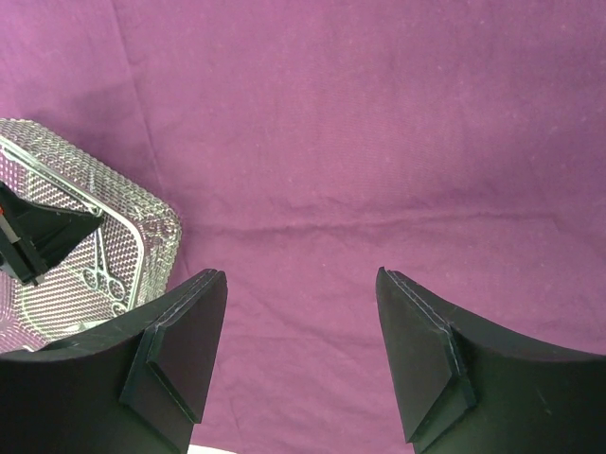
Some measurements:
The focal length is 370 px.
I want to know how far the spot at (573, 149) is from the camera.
238 millimeters.
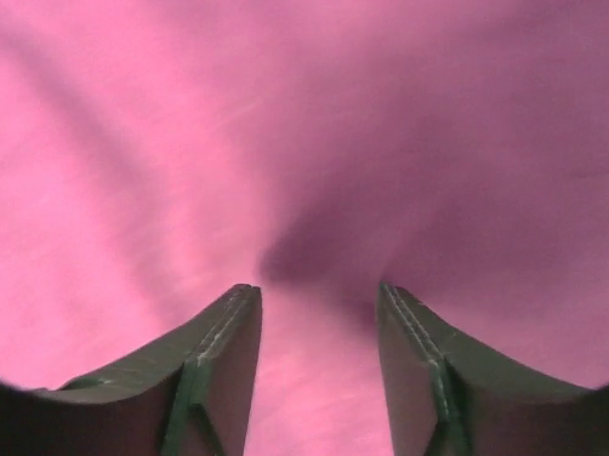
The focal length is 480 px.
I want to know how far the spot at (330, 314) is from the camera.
160 millimeters.
